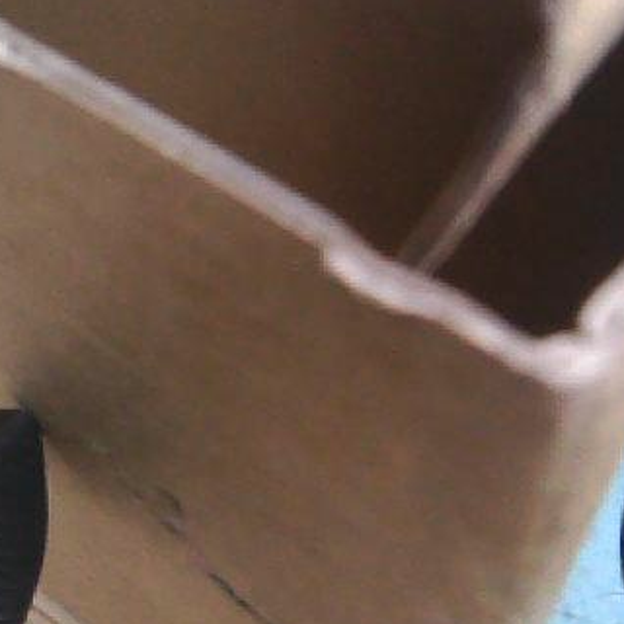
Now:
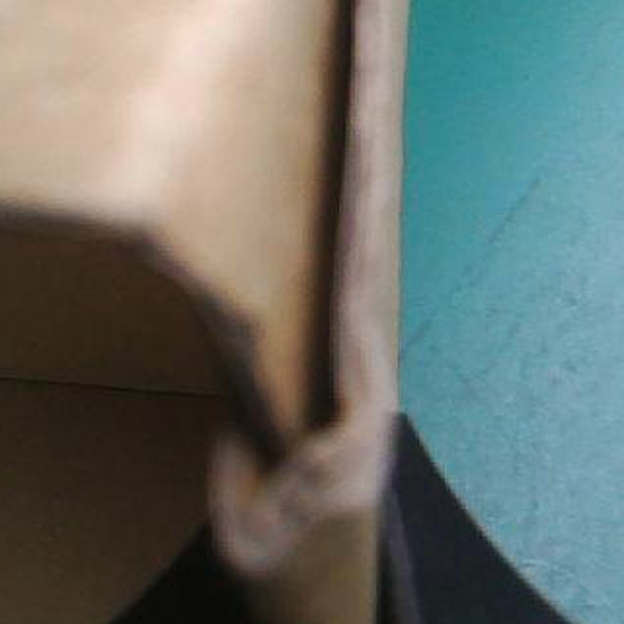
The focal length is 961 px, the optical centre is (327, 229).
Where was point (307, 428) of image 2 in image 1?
on the gripper
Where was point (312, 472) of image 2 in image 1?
on the gripper
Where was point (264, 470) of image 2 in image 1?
on the gripper
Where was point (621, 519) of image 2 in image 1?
out of view
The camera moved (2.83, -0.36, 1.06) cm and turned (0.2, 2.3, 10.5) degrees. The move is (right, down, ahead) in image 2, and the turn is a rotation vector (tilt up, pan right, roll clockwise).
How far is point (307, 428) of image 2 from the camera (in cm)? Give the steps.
In image 1: it moves with the camera, so can't triangulate
Estimated depth ≈ 11.1 cm
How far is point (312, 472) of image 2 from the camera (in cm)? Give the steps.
In image 1: it moves with the camera, so can't triangulate
Estimated depth ≈ 10.1 cm
